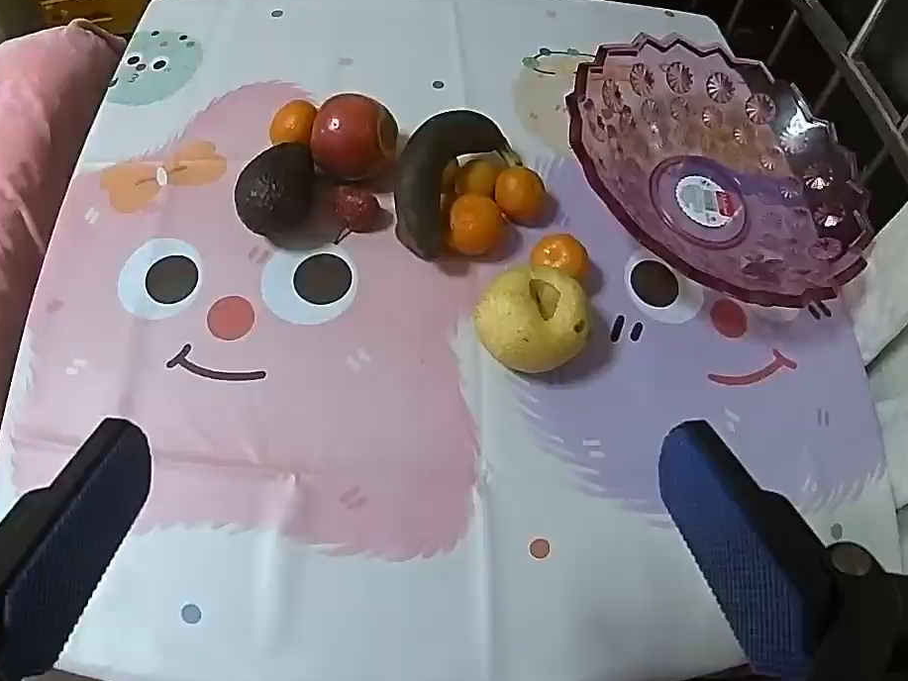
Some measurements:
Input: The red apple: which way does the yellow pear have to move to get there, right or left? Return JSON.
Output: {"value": "left"}
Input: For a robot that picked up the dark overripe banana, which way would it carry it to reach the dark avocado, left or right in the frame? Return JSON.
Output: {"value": "left"}
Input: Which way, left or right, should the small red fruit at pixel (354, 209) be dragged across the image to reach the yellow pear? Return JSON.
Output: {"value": "right"}
